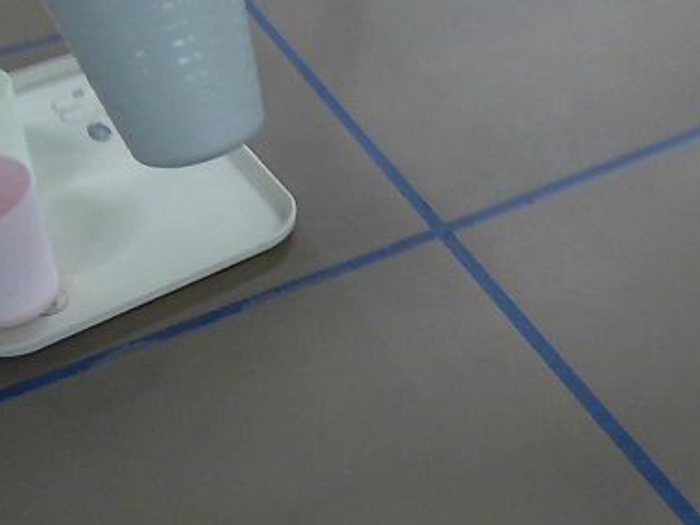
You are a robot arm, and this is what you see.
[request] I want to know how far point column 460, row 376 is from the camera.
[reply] ~48.2 cm
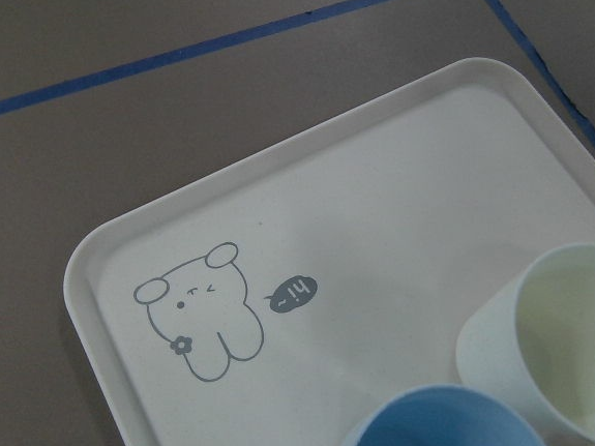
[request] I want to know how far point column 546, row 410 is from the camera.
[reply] ~17.9 cm
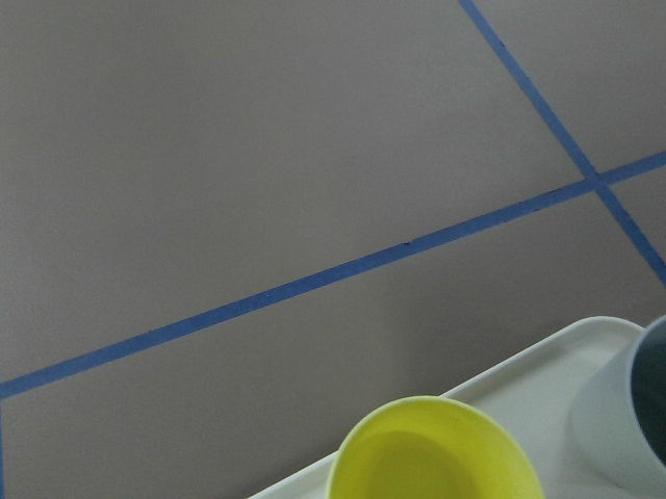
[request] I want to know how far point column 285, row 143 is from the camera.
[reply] ~34.9 cm
